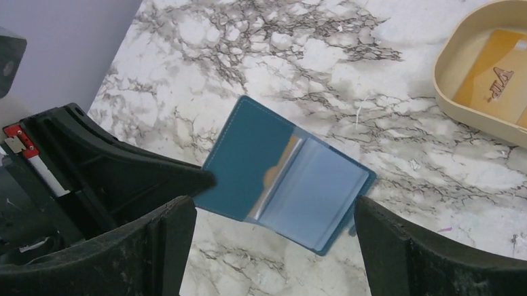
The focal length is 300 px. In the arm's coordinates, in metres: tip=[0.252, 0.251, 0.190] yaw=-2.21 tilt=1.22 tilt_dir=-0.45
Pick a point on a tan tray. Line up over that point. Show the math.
Tan tray: at (469, 119)
Spot straight below the gripper: (359, 229)
Offset right in the image ≈ 0.108 m
Offset up in the image ≈ 0.086 m
Image right, in the arm's axes = (cos(yaw), sin(yaw)) = (cos(-2.21), sin(-2.21)) = (-0.597, -0.803)
Image up, in the arm's axes = (-sin(yaw), cos(yaw)) = (0.803, -0.597)
Move = offset right × image right + offset up × image up = 0.108 × (-0.597, -0.803) + 0.086 × (0.803, -0.597) = (0.005, -0.138) m
Target = tip + move = (0.252, 0.251) + (0.005, -0.138) = (0.257, 0.113) m
Length of the move = √(0.005² + (-0.138)²) = 0.138 m
Lined up to begin with (within 0.02 m)? 0.138 ≥ 0.02, so no
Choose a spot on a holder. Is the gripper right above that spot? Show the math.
Holder: at (286, 183)
Spot straight below the gripper: (359, 229)
Offset right in the image ≈ -0.041 m
Offset up in the image ≈ 0.035 m
Image right, in the arm's axes = (cos(yaw), sin(yaw)) = (cos(-2.21), sin(-2.21)) = (-0.597, -0.803)
Image up, in the arm's axes = (-sin(yaw), cos(yaw)) = (0.803, -0.597)
Move = offset right × image right + offset up × image up = -0.041 × (-0.597, -0.803) + 0.035 × (0.803, -0.597) = (0.053, 0.012) m
Target = tip + move = (0.252, 0.251) + (0.053, 0.012) = (0.305, 0.263) m
Length of the move = √(0.053² + 0.012²) = 0.054 m
Lined up (within 0.02 m)? 0.054 ≥ 0.02, so no
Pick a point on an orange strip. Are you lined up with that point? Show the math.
Orange strip: at (282, 159)
Spot straight below the gripper: (359, 229)
Offset right in the image ≈ -0.037 m
Offset up in the image ≈ 0.053 m
Image right, in the arm's axes = (cos(yaw), sin(yaw)) = (cos(-2.21), sin(-2.21)) = (-0.597, -0.803)
Image up, in the arm's axes = (-sin(yaw), cos(yaw)) = (0.803, -0.597)
Move = offset right × image right + offset up × image up = -0.037 × (-0.597, -0.803) + 0.053 × (0.803, -0.597) = (0.065, -0.002) m
Target = tip + move = (0.252, 0.251) + (0.065, -0.002) = (0.317, 0.249) m
Length of the move = √(0.065² + (-0.002)²) = 0.065 m
Lined up (within 0.02 m)? 0.065 ≥ 0.02, so no
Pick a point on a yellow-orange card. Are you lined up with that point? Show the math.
Yellow-orange card: at (510, 68)
Spot straight below the gripper: (359, 229)
Offset right in the image ≈ 0.149 m
Offset up in the image ≈ 0.132 m
Image right, in the arm's axes = (cos(yaw), sin(yaw)) = (cos(-2.21), sin(-2.21)) = (-0.597, -0.803)
Image up, in the arm's axes = (-sin(yaw), cos(yaw)) = (0.803, -0.597)
Move = offset right × image right + offset up × image up = 0.149 × (-0.597, -0.803) + 0.132 × (0.803, -0.597) = (0.017, -0.198) m
Target = tip + move = (0.252, 0.251) + (0.017, -0.198) = (0.269, 0.053) m
Length of the move = √(0.017² + (-0.198)²) = 0.199 m
Lined up (within 0.02 m)? 0.199 ≥ 0.02, so no
